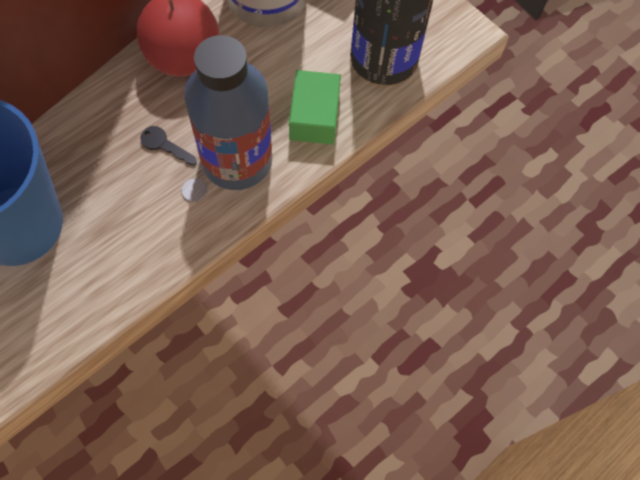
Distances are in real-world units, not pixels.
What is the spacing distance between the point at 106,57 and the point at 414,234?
0.96 meters

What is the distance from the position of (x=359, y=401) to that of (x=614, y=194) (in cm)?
67.6

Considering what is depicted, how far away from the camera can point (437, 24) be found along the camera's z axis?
581 millimetres

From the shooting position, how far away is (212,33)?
52.5 cm

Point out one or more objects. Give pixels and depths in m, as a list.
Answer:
- coin [194,190]: 0.516 m
- bottle [229,114]: 0.438 m

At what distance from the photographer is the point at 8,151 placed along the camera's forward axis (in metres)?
0.48

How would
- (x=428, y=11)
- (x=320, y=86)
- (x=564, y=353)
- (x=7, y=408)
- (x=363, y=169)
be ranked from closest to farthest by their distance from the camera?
1. (x=7, y=408)
2. (x=428, y=11)
3. (x=320, y=86)
4. (x=564, y=353)
5. (x=363, y=169)

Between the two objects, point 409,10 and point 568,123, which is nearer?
point 409,10

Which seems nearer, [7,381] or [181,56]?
[7,381]

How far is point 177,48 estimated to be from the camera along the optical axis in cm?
51.3

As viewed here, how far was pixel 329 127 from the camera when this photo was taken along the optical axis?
51.4cm

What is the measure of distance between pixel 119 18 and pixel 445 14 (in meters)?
0.25

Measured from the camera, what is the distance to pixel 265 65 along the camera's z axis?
0.56 metres

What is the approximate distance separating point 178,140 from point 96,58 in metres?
0.09

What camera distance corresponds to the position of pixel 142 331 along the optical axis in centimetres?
49.9

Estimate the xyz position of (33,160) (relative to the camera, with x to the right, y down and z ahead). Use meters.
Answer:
(-0.165, -0.046, 0.421)

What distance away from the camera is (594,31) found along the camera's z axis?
64.85 inches

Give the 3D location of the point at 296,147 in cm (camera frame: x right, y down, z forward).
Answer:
(-1.7, -6.8, 53.4)
